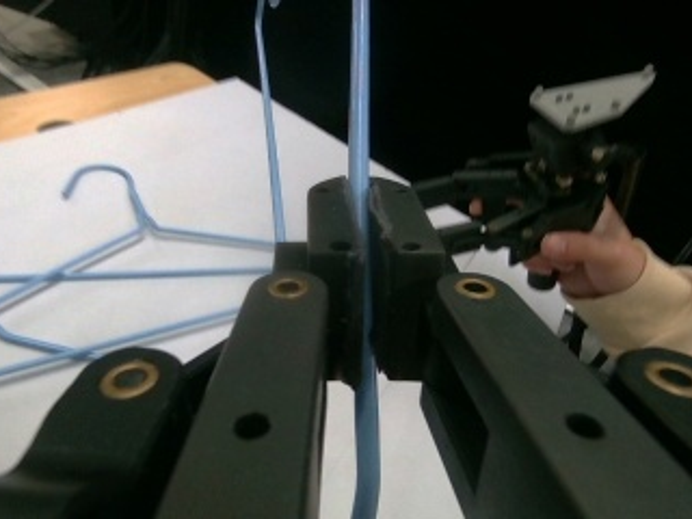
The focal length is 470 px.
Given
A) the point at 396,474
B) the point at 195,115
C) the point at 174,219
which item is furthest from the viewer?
the point at 195,115

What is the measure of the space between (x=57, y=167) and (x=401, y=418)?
0.356m

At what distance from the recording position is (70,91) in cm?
52.4

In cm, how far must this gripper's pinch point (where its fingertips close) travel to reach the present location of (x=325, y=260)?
2.0

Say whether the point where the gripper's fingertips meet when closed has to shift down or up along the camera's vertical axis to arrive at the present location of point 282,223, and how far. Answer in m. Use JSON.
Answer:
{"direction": "up", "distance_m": 0.029}

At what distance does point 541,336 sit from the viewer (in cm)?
6.8

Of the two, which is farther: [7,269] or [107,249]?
[107,249]

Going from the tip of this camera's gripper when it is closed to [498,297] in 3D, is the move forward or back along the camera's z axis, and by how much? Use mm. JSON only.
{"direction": "back", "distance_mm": 30}

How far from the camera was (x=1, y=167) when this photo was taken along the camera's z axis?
375mm

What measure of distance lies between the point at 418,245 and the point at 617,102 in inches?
11.57

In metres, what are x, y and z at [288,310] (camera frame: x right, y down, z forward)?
(-0.009, 0.008, 0.073)

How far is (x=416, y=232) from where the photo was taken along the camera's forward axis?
93mm

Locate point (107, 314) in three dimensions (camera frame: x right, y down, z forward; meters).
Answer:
(-0.163, 0.038, 0.312)

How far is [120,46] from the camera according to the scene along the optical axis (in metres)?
1.668

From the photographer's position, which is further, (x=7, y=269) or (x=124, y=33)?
(x=124, y=33)

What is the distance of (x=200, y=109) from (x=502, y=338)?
552mm

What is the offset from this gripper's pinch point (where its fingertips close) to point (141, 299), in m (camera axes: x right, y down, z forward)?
(-0.147, 0.033, 0.223)

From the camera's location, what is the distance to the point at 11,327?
0.282 meters

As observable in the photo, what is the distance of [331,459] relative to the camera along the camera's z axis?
0.294 meters

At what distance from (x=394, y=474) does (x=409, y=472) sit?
0.47 inches

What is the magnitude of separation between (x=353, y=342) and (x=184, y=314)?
270 millimetres

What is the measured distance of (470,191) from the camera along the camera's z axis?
1.237 feet

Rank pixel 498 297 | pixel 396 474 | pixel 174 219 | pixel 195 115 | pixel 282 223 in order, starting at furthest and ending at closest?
1. pixel 195 115
2. pixel 282 223
3. pixel 174 219
4. pixel 396 474
5. pixel 498 297

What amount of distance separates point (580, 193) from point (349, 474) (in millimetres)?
244

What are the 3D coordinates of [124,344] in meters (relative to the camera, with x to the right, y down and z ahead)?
(-0.145, 0.056, 0.300)

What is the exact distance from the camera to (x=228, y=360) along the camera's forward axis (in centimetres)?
6.2

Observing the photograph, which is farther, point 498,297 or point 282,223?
point 282,223
